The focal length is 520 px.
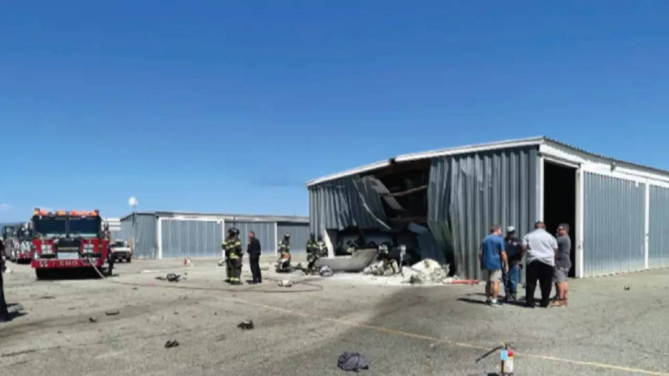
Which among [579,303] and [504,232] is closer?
[579,303]

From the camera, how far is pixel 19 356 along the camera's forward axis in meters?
7.16

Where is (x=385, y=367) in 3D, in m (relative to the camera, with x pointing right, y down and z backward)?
(0.64, 2.26, -6.51)

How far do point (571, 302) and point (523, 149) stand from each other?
5.52 metres

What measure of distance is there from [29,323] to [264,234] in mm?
35100

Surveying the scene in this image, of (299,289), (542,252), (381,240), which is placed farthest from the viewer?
(381,240)

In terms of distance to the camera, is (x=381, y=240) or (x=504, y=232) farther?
(x=381, y=240)

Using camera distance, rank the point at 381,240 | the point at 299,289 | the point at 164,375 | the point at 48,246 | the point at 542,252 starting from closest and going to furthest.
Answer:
the point at 164,375
the point at 542,252
the point at 299,289
the point at 48,246
the point at 381,240

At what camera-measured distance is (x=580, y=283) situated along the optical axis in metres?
15.2

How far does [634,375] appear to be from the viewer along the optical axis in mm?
5926

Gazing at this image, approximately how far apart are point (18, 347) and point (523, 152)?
531 inches

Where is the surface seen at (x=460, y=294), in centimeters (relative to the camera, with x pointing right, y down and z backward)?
(321, 271, -1322)

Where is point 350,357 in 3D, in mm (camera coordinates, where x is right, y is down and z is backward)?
(205, 2180, -6645)

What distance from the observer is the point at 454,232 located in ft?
56.9

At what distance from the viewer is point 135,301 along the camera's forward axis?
12742 millimetres

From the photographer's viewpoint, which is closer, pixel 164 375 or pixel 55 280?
pixel 164 375

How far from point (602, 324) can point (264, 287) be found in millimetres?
9508

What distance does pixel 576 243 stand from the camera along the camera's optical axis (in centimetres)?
1688

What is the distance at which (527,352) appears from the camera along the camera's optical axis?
23.2ft

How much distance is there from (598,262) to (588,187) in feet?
8.62

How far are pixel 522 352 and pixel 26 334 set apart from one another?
7.90 m

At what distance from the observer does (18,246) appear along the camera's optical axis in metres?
31.0

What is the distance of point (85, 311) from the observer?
11.2 m
